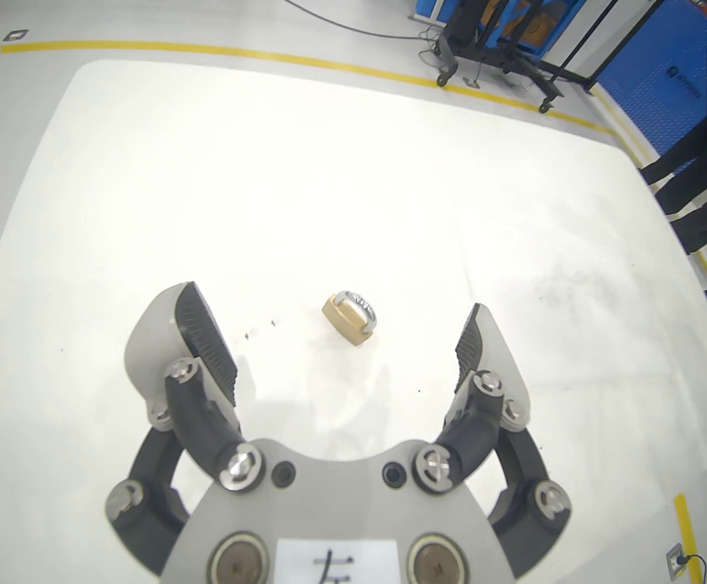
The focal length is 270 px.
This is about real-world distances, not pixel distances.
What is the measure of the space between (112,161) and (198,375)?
301 millimetres

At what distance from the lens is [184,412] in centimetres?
7.1

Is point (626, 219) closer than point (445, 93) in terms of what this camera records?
Yes

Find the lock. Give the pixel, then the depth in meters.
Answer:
(349,317), 0.213 meters

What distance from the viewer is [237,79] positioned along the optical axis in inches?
13.24

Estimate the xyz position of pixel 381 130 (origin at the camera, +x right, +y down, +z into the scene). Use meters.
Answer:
(0.053, -0.224, 0.360)

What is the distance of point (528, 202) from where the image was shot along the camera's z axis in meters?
0.371

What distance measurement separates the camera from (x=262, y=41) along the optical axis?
1599 mm

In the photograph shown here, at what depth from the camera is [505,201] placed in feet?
1.180

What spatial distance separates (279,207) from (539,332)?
318 mm

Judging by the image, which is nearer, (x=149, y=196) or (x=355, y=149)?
(x=149, y=196)

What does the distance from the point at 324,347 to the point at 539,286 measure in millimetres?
273

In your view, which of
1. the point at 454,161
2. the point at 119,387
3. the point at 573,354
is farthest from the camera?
the point at 454,161

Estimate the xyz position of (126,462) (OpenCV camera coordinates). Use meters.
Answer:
(-0.154, 0.120, 0.175)

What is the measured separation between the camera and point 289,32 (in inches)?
67.45

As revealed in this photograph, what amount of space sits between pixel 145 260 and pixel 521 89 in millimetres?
3062

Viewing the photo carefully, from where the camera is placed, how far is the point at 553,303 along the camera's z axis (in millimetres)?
309

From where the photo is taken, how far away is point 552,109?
6.910 feet
